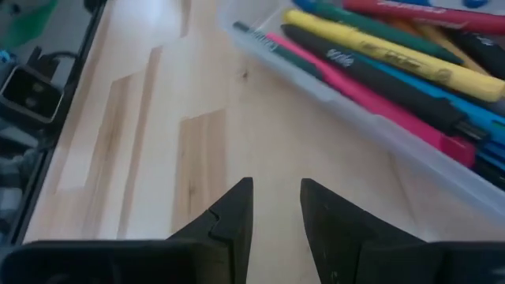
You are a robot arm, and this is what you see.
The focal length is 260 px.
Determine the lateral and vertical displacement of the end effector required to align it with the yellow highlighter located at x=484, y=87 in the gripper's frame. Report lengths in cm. right: 8.1, up: 4.1
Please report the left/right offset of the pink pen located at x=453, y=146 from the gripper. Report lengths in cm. right: 6.2
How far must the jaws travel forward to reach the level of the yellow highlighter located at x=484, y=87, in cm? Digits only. 0.7
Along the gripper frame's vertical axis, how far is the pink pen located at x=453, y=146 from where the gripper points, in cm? up: 2.2
